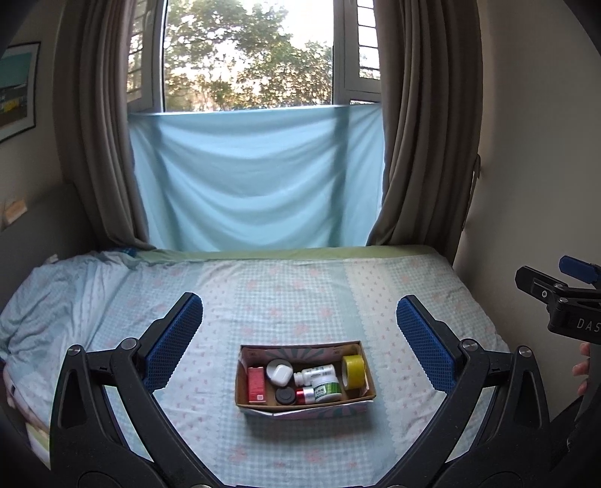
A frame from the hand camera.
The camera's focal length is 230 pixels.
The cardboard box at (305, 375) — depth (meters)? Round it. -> 0.50m
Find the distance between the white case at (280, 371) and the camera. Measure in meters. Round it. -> 0.49m
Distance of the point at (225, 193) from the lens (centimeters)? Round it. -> 109cm
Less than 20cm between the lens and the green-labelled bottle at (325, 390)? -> nope
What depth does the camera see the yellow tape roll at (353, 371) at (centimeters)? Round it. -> 46cm
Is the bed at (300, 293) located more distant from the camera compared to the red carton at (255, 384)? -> yep
